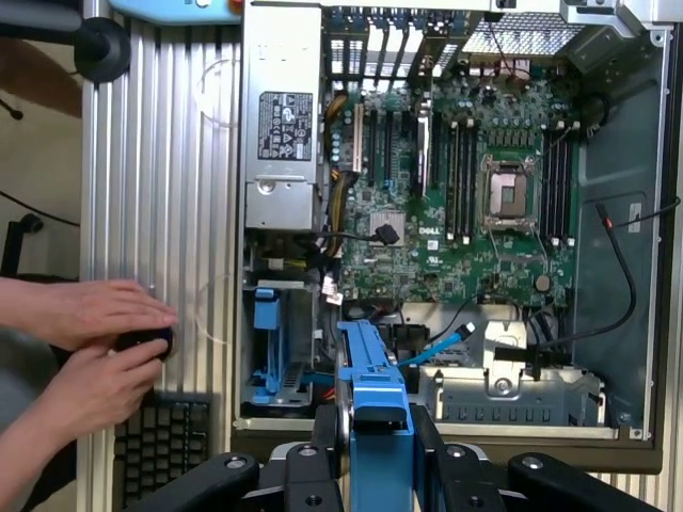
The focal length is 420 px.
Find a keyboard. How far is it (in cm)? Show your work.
Position in the image: (162, 442)
Endpoints: (114, 451), (208, 451)
Size in the image = 208 - 114 = 94 px
Actual size: about 12.1 cm
Depth = focal length * actual size / size in the image = 420 * 12.1 / 94 = 54.1 cm
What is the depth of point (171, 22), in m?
0.528
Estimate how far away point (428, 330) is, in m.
0.476
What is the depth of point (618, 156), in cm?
46.5
